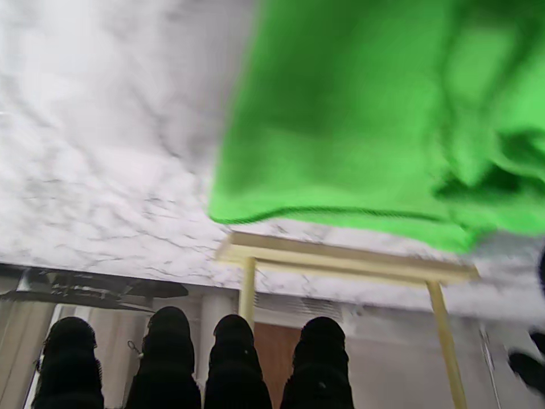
Given pixel x=525, y=370 and pixel x=133, y=351, the farther one from the lens is pixel x=133, y=351.
Between pixel x=184, y=258 and pixel x=111, y=297, the object deeper in the scene is pixel x=111, y=297.
Judging by eye, pixel x=494, y=241 is 355 mm from the camera.
The depth of pixel x=276, y=355 is 570 mm.
The distance between the camera and pixel x=509, y=328 comes out to 918 mm.
